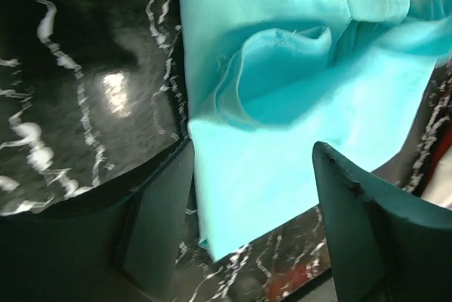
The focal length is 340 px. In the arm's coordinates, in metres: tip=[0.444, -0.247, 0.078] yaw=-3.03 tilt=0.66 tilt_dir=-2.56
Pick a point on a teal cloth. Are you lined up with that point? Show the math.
Teal cloth: pixel (321, 19)
Spot straight below the gripper: (212, 108)
Error right in the picture ≈ 0.077 m
Error up in the picture ≈ 0.032 m
Picture right, in the arm's axes = (cos(yaw), sin(yaw)) = (cos(-3.03), sin(-3.03)) = (-0.994, -0.111)
Picture up, in the arm's axes = (-sin(yaw), cos(yaw)) = (0.111, -0.994)
Move = error right · picture right + error up · picture up = 0.077 · (-0.994, -0.111) + 0.032 · (0.111, -0.994) = (-0.073, -0.040) m
Goal = tip + move = (0.444, -0.247) + (-0.073, -0.040) = (0.371, -0.287) m
Distance to move = √((-0.073)² + (-0.040)²) = 0.083 m
Lined up (within 0.02 m)? 0.083 ≥ 0.02, so no
